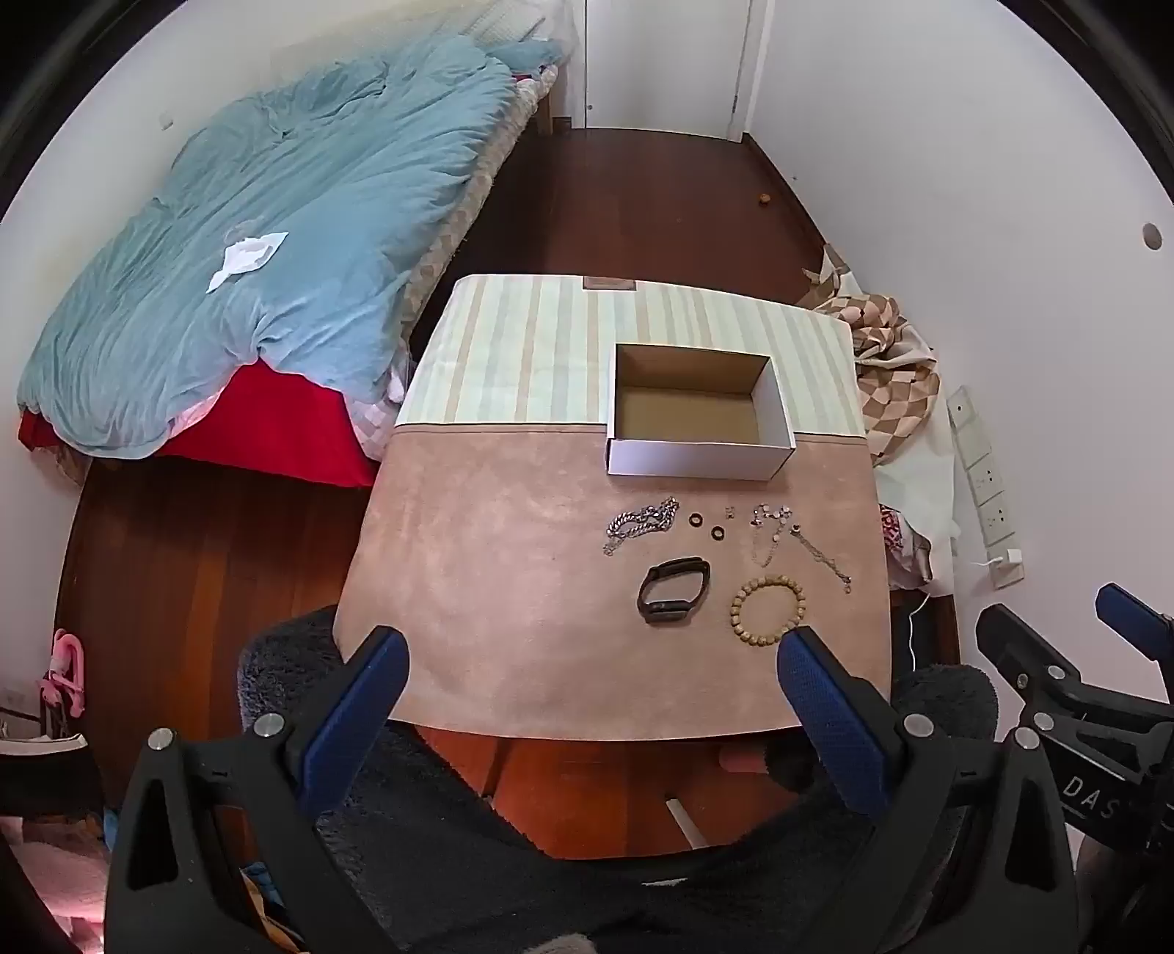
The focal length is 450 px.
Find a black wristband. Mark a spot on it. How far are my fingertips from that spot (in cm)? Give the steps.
Where the fingertips would meet: at (589, 615), depth ≈ 13.1 cm
Black wristband: at (662, 610), depth ≈ 40.0 cm
Forward = object depth − fingertip depth = 40.0 − 13.1 = 26.9 cm
Right of the fingertips ≈ 6.6 cm
Down from the fingertips ≈ 6.8 cm
Straight-line distance = √(forward² + right² + down²) = √(26.9² + 6.6² + 6.8²) = 28.5 cm
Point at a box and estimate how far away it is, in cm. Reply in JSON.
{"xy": [690, 412], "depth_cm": 49.7}
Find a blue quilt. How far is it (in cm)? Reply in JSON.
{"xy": [356, 160], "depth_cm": 58.6}
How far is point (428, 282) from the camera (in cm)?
64.7
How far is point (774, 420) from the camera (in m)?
0.441
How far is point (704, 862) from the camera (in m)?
0.326
